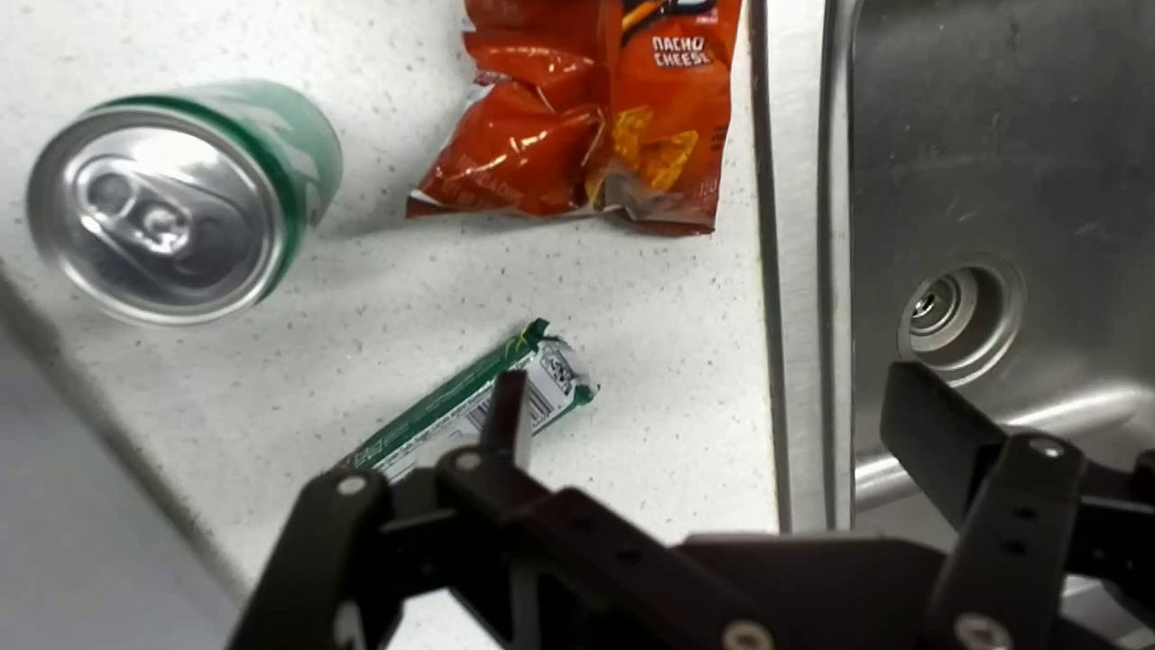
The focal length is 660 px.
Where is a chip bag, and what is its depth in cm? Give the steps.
Pixel: (587, 136)
Endpoints: (468, 102), (728, 118)
Span in pixels = sqrt((728 - 468)^2 + (118 - 102)^2) = 260 px
Physical span ≈ 9.1 cm
Depth = focal length * physical span / span in pixels = 660 * 9.1 / 260 = 23.1 cm
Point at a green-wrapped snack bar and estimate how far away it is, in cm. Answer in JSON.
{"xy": [443, 421], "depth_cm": 28.1}
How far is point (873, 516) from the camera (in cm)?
43.0
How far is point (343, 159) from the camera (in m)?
0.254
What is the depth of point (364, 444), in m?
0.297
